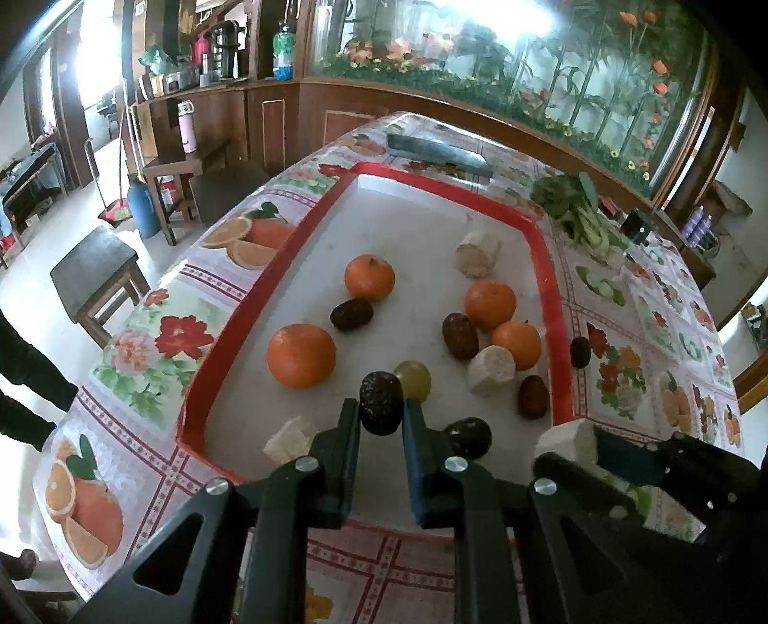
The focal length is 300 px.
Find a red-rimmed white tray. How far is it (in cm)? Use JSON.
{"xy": [269, 283], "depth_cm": 17.4}
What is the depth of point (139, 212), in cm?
104.9
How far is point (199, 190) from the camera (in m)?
0.744
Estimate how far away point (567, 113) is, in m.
0.809
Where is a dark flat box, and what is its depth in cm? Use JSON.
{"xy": [438, 153], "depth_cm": 37.7}
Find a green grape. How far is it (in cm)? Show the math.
Location: (413, 380)
Edge pixels: (406, 360), (424, 402)
Span in the image = sqrt((424 - 406)**2 + (402 - 360)**2) = 46 px
Actual span ~ 2.5 cm
Distance = focal length * actual span / span in the image = 300 * 2.5 / 46 = 16.3 cm
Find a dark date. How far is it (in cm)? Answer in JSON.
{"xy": [381, 402], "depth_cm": 11.5}
